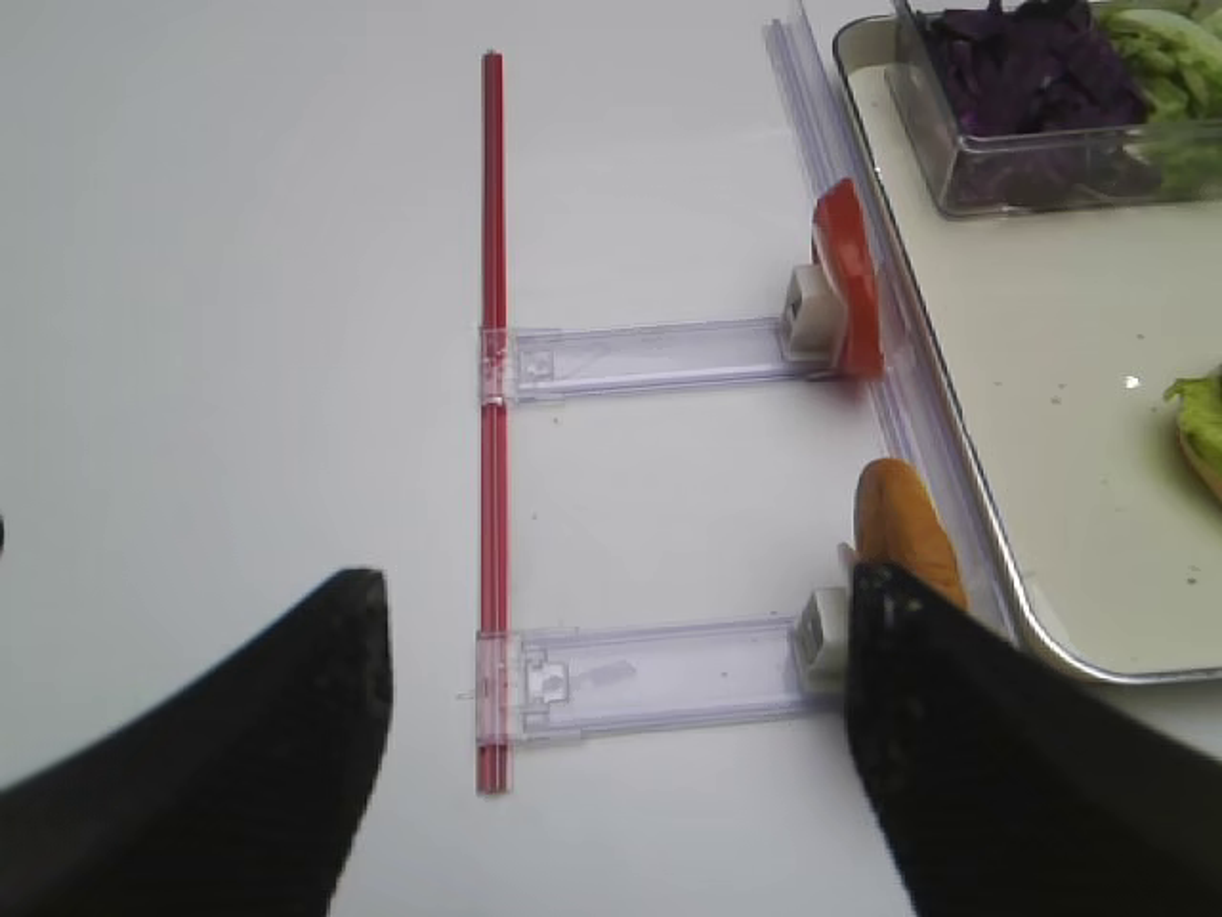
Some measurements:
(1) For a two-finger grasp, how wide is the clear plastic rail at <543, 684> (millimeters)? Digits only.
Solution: 35
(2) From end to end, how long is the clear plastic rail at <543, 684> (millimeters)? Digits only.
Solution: 114
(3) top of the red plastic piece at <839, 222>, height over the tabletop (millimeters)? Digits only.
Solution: 59
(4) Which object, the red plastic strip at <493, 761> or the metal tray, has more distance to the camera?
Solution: metal tray
